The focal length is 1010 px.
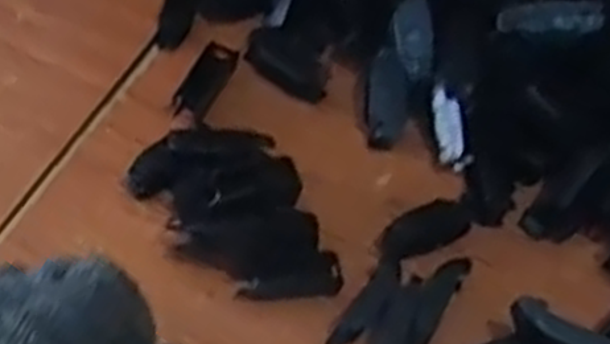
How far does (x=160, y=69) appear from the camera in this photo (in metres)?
0.53

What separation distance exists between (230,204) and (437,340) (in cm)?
11.2

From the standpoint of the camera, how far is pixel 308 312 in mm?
464

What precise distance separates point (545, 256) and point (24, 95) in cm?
27.0

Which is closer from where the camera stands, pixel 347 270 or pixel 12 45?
pixel 347 270

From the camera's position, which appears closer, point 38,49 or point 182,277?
point 182,277

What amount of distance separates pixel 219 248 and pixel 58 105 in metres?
0.12

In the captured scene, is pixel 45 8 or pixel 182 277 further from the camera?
pixel 45 8

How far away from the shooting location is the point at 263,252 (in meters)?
0.47

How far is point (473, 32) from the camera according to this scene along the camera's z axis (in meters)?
0.54

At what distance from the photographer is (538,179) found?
1.696 ft

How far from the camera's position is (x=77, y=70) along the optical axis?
52.6 centimetres

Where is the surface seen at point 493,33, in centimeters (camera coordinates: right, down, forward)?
(9.4, -7.0, 54.1)

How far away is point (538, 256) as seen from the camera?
19.99 inches

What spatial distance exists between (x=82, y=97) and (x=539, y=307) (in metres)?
0.24

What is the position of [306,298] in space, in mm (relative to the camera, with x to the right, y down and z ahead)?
(1, 58, 465)

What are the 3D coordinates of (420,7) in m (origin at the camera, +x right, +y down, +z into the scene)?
(0.057, -0.083, 0.532)

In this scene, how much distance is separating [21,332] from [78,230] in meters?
0.14

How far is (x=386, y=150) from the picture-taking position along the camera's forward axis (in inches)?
20.83

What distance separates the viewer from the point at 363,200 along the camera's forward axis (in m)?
0.51

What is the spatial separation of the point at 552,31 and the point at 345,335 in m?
0.20
